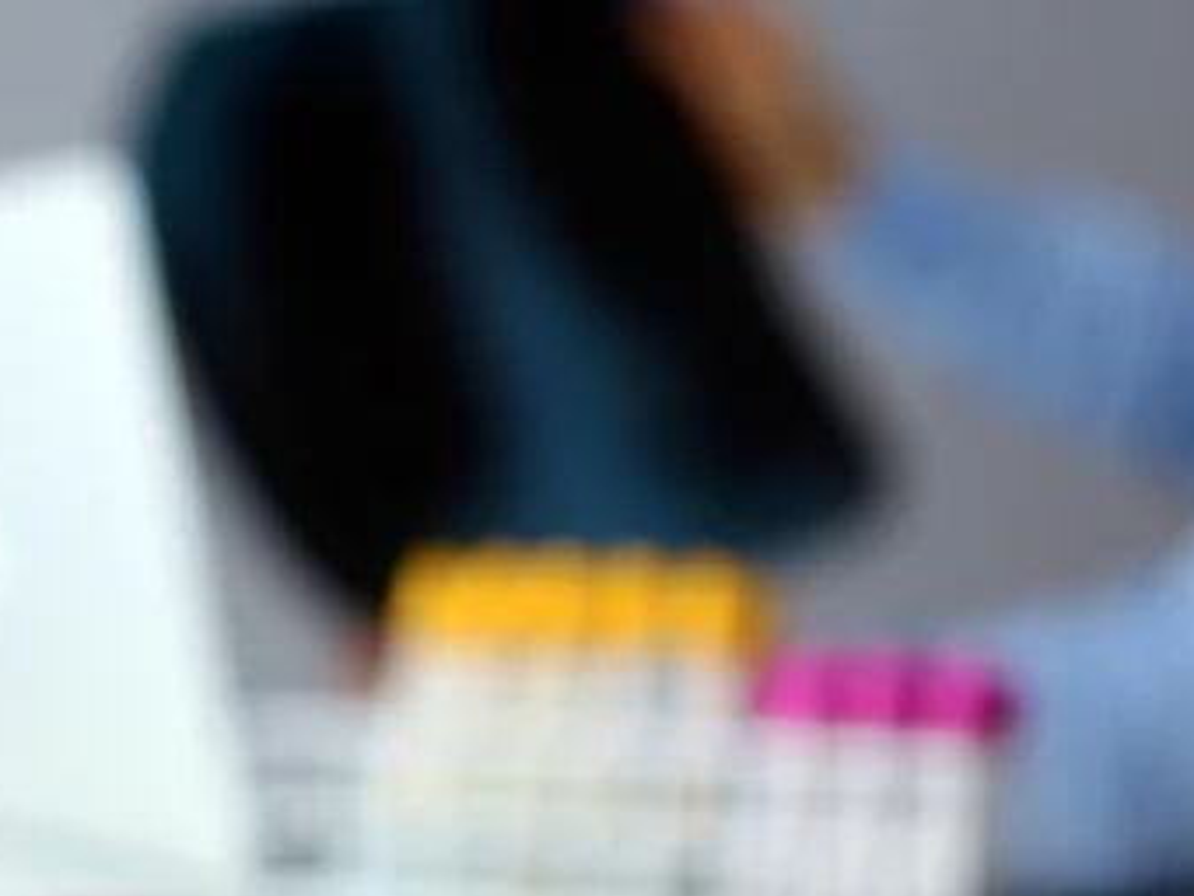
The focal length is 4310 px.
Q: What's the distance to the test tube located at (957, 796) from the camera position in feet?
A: 4.2 ft
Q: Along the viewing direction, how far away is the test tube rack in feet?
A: 4.4 ft
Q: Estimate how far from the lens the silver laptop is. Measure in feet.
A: 4.7 ft
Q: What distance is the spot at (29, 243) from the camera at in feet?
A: 4.4 ft
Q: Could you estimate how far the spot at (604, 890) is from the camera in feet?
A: 4.4 ft
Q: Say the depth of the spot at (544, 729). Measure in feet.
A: 4.5 ft
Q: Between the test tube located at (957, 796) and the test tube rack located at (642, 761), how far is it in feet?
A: 0.4 ft
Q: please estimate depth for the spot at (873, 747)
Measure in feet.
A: 4.2 ft
